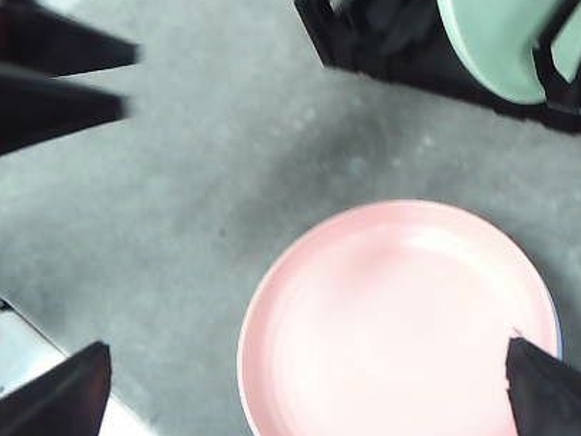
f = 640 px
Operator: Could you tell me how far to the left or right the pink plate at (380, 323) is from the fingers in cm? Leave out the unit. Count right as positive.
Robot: 4.9
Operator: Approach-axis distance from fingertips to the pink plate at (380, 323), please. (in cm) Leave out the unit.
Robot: 27.8
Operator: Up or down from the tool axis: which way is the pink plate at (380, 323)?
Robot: down
